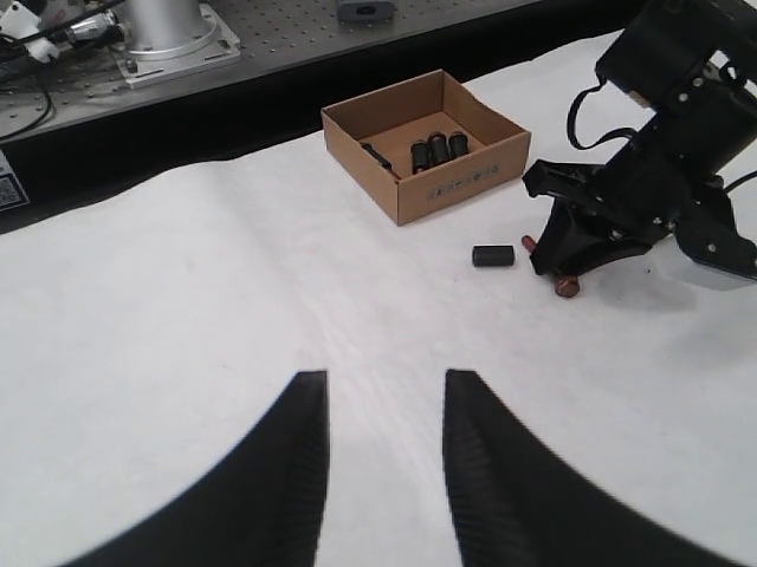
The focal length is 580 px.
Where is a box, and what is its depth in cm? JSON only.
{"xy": [398, 115], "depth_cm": 62.3}
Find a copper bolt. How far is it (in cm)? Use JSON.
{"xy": [565, 284], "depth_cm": 45.6}
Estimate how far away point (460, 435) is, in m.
0.099
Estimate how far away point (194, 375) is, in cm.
42.0
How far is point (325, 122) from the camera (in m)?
0.583
